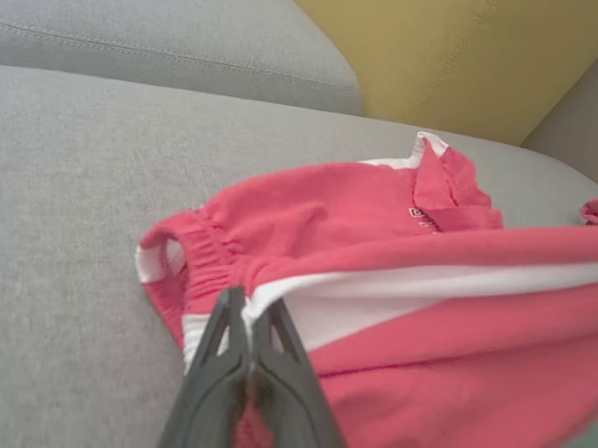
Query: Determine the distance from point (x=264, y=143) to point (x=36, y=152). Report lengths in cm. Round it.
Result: 16 cm.
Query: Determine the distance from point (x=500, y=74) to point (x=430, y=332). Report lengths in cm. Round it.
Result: 66 cm.
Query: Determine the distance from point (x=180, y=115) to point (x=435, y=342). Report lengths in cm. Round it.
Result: 27 cm.
